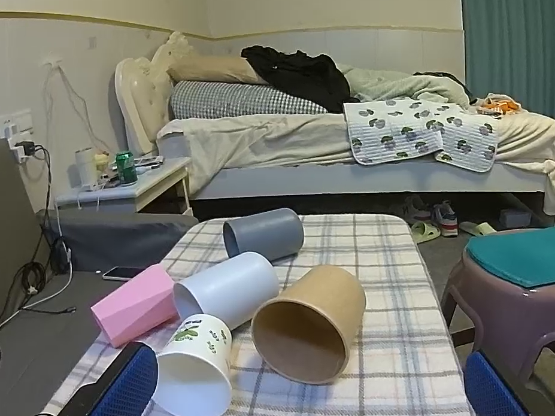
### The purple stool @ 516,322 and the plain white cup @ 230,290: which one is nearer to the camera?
plain white cup

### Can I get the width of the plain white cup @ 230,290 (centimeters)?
6.7

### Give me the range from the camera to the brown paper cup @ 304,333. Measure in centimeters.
37.0

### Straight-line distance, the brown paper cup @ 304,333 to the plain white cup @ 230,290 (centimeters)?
8.7

